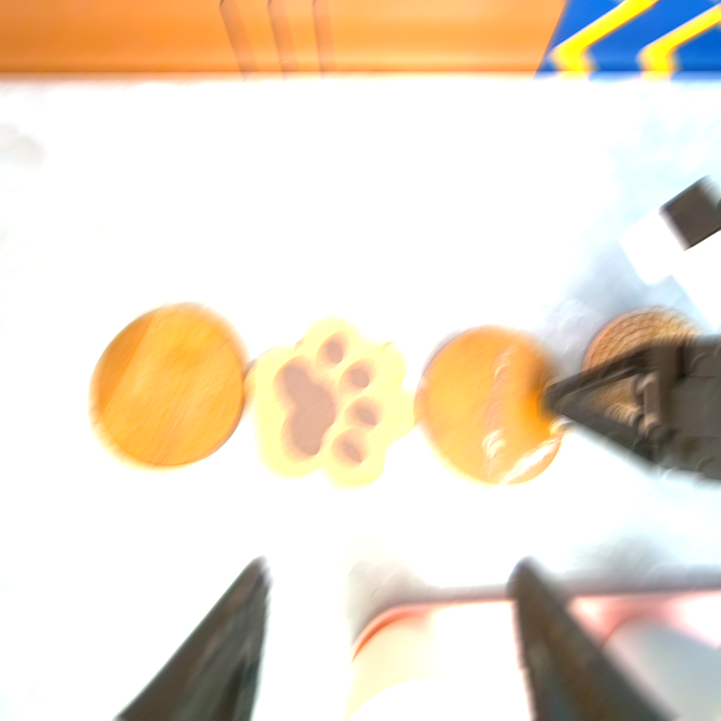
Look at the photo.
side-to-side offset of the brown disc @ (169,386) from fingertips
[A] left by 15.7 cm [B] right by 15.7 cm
[A]
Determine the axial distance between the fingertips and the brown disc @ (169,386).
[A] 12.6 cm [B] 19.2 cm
[B]
